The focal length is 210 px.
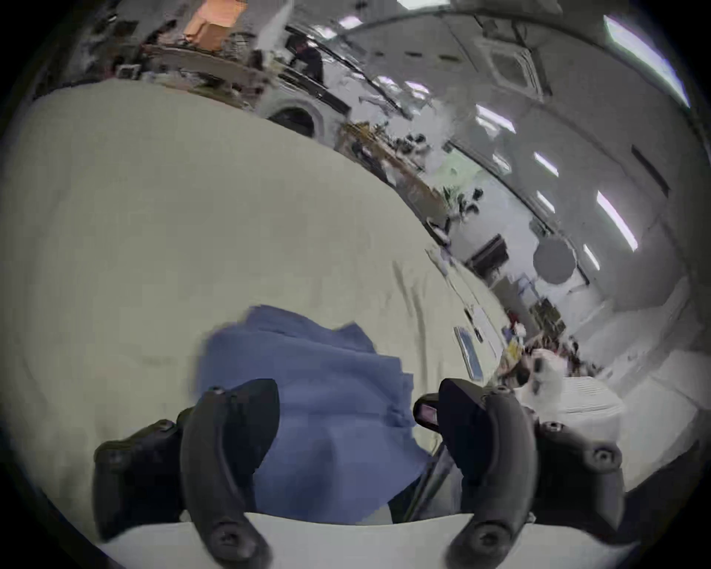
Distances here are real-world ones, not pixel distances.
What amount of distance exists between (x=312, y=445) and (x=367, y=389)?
0.090m

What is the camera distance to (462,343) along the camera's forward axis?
1.569ft

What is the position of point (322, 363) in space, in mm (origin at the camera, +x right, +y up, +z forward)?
(-34, -79, 201)

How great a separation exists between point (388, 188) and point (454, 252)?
369.8 centimetres

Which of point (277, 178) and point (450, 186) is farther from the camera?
point (450, 186)

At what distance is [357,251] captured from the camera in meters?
0.415

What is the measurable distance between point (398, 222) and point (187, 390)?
2.622 feet

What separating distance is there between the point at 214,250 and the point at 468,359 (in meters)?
0.545

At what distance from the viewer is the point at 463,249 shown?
427.9 centimetres

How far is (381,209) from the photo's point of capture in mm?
742

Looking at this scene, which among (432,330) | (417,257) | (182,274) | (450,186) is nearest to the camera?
(182,274)

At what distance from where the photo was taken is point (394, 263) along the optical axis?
498 mm

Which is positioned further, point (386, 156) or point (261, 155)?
point (386, 156)

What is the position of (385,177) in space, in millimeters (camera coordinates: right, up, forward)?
(630, 2276, 4062)

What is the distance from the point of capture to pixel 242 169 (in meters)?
0.319

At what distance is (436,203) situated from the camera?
2.262 metres

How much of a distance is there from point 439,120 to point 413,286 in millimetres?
7282

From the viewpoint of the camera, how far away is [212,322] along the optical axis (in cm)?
15.5

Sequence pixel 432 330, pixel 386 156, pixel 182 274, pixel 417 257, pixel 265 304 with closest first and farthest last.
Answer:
pixel 182 274 < pixel 265 304 < pixel 432 330 < pixel 417 257 < pixel 386 156

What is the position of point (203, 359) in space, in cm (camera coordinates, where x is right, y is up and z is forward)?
(-12.0, -5.8, 13.1)

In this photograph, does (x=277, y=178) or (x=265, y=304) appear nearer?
(x=265, y=304)

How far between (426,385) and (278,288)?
267 millimetres

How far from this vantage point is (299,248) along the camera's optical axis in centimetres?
29.9
